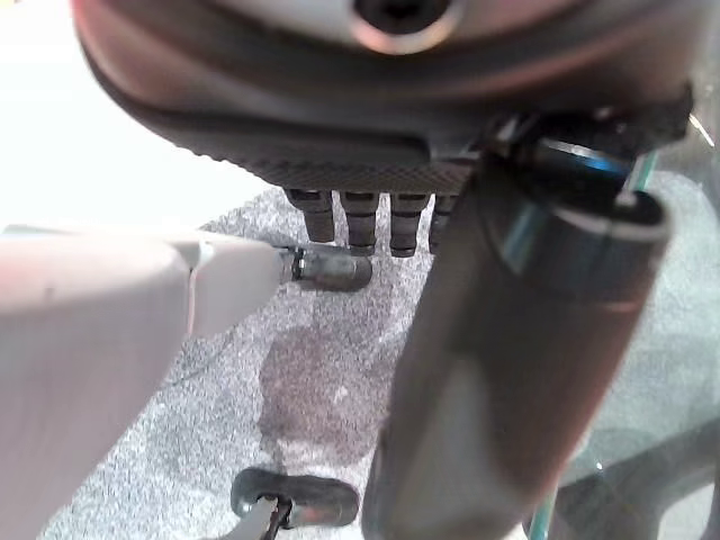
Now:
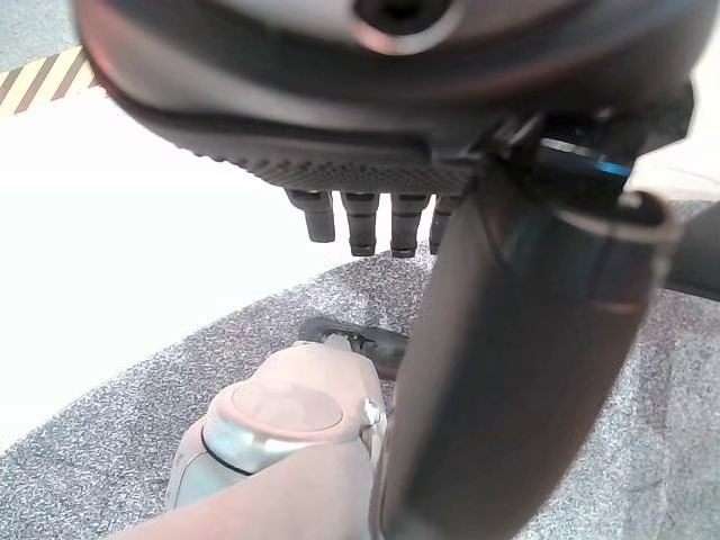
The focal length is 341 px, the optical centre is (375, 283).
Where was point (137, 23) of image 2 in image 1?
on the gripper
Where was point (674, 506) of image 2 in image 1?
hidden
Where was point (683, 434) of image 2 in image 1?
hidden
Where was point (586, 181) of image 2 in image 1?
on the gripper
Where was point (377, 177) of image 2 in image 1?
on the gripper
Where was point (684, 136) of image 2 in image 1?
on the gripper
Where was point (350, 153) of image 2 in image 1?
on the gripper
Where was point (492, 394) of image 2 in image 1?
on the gripper
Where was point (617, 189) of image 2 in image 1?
on the gripper
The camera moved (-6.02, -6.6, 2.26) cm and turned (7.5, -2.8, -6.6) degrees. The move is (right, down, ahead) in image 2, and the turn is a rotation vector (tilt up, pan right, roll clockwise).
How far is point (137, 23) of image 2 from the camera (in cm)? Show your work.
Same point in image 1: it moves with the camera, so can't triangulate
Depth by eye ≈ 4.3 cm
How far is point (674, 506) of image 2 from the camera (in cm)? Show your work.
Same point in image 1: hidden, so can't triangulate
Depth by eye ≈ 51.6 cm
